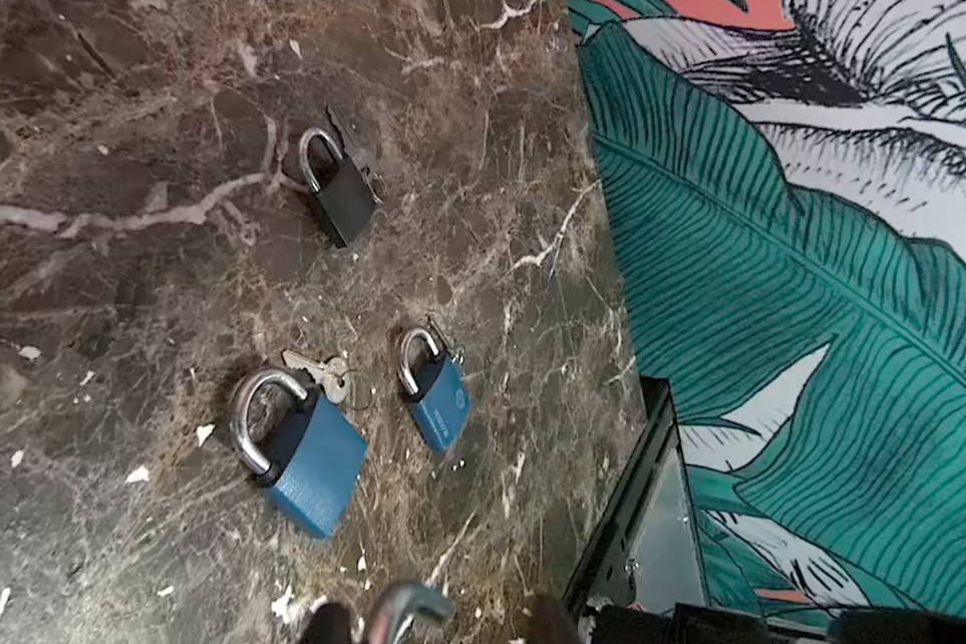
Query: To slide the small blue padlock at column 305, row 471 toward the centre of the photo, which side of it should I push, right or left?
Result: Left.
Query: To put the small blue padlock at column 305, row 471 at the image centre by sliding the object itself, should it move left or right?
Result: Right.
